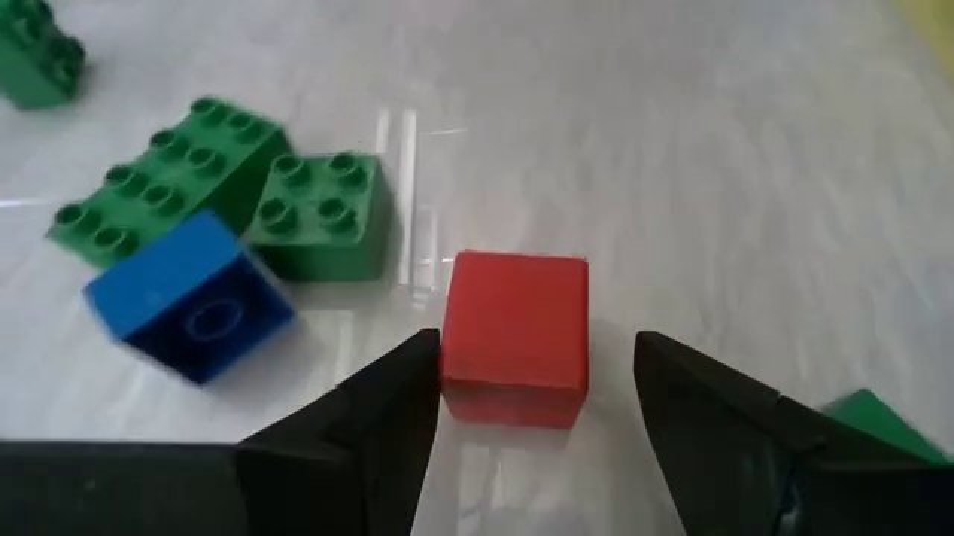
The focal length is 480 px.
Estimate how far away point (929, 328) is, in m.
0.124
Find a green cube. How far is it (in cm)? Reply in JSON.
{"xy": [40, 54], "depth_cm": 18.0}
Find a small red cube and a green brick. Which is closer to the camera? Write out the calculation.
Small red cube: pixel (515, 347), depth: about 9.5 cm
Green brick: pixel (322, 218), depth: about 12.4 cm
Comparison: 9.5 < 12.4
Closer: small red cube
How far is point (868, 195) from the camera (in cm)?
14.8
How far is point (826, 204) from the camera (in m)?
0.147
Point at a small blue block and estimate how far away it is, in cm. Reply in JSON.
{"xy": [187, 302], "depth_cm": 10.5}
